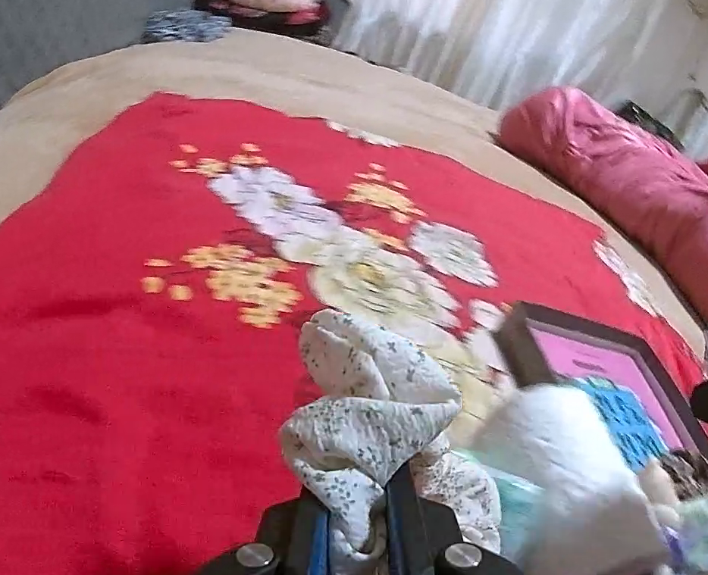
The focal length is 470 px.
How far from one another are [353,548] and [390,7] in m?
2.96

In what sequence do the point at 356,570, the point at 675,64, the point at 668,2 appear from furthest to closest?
the point at 675,64 → the point at 668,2 → the point at 356,570

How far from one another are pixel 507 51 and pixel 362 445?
3.17 metres

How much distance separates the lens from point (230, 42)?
1267mm

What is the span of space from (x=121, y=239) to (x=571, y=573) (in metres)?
0.38

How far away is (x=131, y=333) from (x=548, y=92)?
1.26 m

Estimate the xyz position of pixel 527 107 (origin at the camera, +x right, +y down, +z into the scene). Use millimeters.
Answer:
(480, -519, 1178)

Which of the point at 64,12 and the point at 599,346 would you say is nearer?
the point at 599,346

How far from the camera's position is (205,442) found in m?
0.23

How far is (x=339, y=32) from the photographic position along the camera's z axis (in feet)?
8.31

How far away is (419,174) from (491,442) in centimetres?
50.8

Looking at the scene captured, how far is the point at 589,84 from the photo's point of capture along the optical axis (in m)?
2.82

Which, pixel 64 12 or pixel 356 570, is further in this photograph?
pixel 64 12

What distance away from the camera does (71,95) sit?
0.59m

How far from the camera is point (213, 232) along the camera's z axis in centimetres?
40.1

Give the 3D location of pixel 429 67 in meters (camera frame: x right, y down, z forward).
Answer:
(0.468, -1.415, 2.715)

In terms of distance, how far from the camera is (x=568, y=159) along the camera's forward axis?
1108 millimetres

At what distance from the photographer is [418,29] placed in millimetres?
2555

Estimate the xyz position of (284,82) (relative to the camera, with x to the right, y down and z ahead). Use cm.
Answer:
(-15.4, -46.3, 96.5)

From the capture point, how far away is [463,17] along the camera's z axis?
8.234 feet

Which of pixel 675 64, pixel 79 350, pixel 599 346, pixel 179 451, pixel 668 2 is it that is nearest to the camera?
pixel 179 451

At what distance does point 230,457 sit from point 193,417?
32 millimetres
